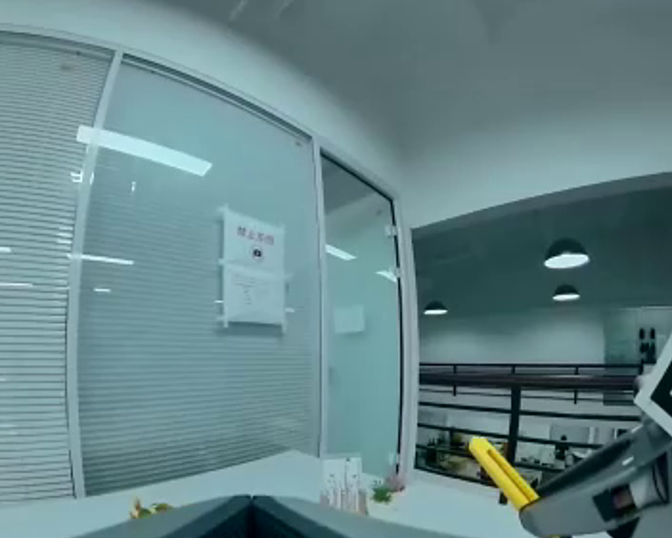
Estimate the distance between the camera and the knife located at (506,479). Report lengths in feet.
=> 0.6ft
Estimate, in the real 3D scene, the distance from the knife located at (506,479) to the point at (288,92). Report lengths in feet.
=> 6.3ft
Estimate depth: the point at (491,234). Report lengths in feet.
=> 15.9ft
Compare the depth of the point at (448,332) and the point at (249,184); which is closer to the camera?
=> the point at (249,184)
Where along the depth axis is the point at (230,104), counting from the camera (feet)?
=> 4.3ft
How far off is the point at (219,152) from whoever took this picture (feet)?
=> 3.9ft
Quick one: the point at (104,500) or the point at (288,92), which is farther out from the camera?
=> the point at (288,92)
